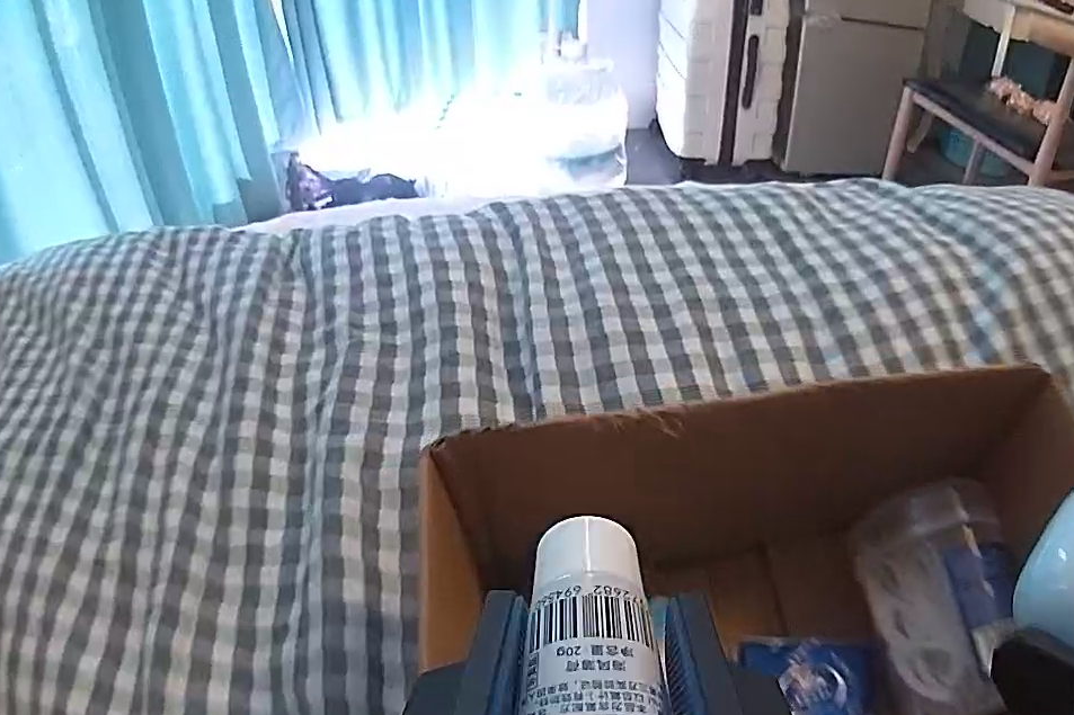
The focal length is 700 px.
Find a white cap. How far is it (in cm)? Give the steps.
Position in the image: (589, 543)
Endpoints: (535, 557), (637, 554)
Size in the image = √((637 - 535)² + (557 - 554)²) = 102 px
Actual size ≈ 1.8 cm
Depth = focal length × actual size / size in the image = 700 × 1.8 / 102 = 12.4 cm
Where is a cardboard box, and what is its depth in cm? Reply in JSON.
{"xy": [739, 502], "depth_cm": 24.6}
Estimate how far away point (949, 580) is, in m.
0.22
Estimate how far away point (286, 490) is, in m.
0.31
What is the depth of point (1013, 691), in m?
0.11
